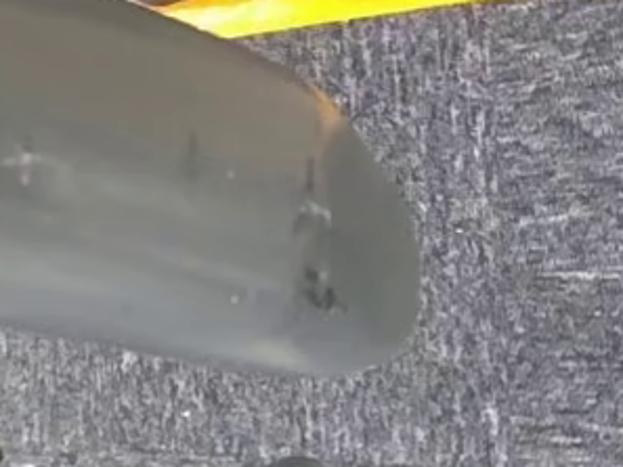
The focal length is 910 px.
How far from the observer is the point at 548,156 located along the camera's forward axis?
58.1 centimetres

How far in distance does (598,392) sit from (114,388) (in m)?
0.319

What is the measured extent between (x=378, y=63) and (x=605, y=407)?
24.7 cm

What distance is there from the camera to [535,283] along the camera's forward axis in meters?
0.584

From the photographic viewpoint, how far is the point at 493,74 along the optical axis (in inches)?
23.11

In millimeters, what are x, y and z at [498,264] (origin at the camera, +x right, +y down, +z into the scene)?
(108, 20, 589)

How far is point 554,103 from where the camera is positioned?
58.0 cm

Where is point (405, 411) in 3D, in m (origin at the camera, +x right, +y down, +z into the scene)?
(0.057, 0.115, 0.604)

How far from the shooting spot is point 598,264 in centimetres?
57.6

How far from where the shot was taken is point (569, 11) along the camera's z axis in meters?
0.576

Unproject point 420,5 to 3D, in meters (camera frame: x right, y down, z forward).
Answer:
(0.063, -0.141, 0.596)

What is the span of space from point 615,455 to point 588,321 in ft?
0.261

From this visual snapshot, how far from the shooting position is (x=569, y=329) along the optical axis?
581mm

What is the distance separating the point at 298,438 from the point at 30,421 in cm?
21.4

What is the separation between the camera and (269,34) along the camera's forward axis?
2.039 ft

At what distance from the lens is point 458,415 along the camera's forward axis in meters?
0.597
